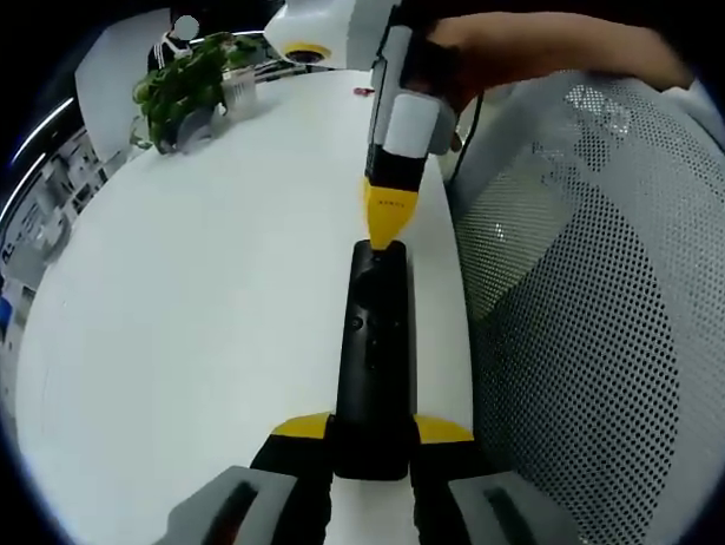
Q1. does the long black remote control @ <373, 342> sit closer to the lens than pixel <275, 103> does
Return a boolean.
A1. True

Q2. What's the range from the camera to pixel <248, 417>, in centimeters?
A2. 12.0 centimeters

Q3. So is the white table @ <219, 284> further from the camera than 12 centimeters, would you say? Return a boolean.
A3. True

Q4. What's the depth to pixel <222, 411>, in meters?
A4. 0.122 meters

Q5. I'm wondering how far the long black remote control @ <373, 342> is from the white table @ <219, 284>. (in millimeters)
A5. 138 millimeters

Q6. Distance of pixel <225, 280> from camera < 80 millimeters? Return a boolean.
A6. False

